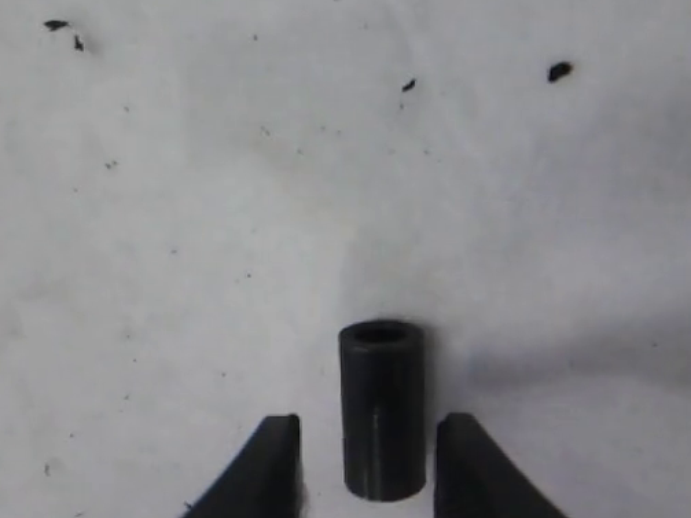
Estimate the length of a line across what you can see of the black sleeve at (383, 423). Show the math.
Actual size: about 3.7 cm
Endpoints: (383, 320), (383, 502)
Size in the image = 502 - 320 = 182 px
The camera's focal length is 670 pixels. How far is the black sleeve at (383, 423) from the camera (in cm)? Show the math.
Depth = focal length * actual size / size in the image = 670 * 3.7 / 182 = 13.6 cm
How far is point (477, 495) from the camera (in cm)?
8.3
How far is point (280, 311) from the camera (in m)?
0.151
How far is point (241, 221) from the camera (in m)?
0.149
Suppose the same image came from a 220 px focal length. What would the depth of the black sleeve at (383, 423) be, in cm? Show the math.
Depth = focal length * actual size / size in the image = 220 * 3.7 / 182 = 4.5 cm
